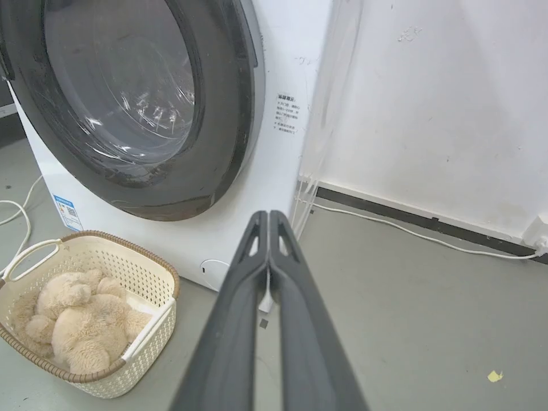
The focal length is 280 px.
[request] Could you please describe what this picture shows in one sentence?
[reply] A gripper points towards a white front-loading washing machine on a grey floor, with a plush toy in a cream basket beside it.
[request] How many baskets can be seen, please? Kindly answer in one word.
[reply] One
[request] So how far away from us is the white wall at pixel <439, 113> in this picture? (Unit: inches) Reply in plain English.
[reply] I'd say 30.4 inches.
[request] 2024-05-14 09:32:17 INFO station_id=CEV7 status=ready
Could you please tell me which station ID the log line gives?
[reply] The station ID in the log line is CEV7.
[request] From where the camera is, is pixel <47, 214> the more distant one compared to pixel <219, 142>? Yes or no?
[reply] yes
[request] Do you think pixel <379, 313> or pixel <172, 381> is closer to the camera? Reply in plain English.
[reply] pixel <172, 381>
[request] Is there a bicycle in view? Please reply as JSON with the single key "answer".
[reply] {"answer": "no"}
